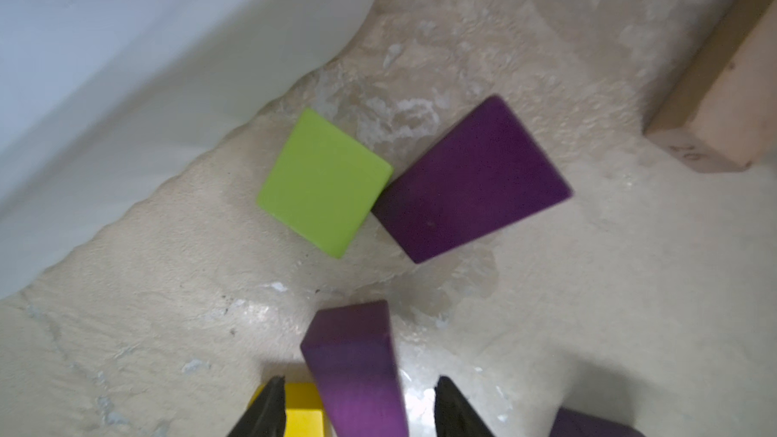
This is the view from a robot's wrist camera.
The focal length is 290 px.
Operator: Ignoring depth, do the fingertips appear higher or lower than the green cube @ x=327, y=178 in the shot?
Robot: lower
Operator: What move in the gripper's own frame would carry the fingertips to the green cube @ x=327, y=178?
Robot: left by 9 mm, up by 63 mm, forward by 15 mm
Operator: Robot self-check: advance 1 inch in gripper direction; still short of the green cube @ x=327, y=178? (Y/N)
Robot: N
